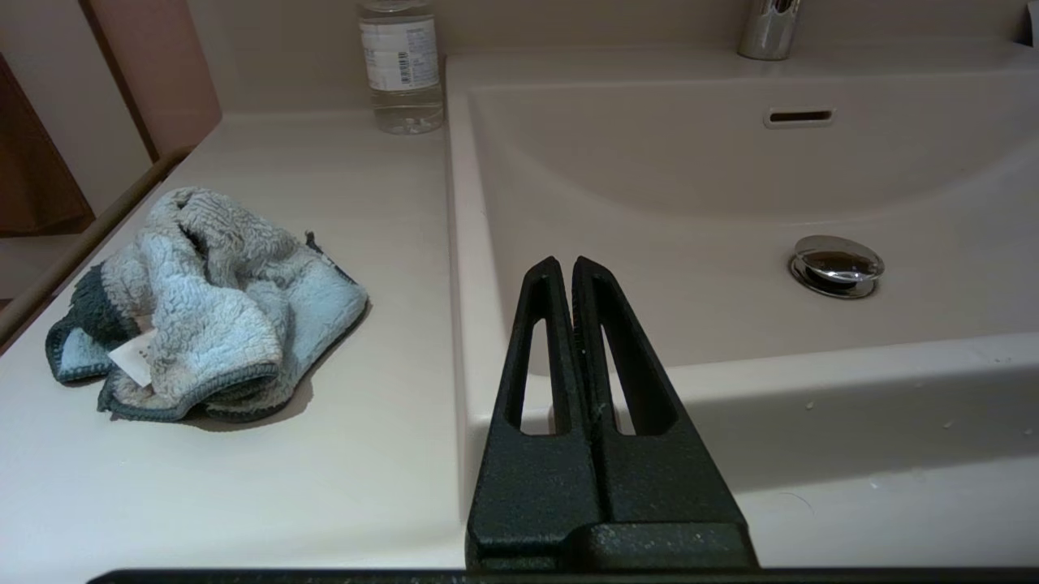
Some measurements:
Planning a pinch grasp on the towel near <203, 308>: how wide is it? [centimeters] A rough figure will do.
About 11 centimeters, judging by the image.
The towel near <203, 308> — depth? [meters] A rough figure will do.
The towel near <203, 308> sits about 0.21 meters away.
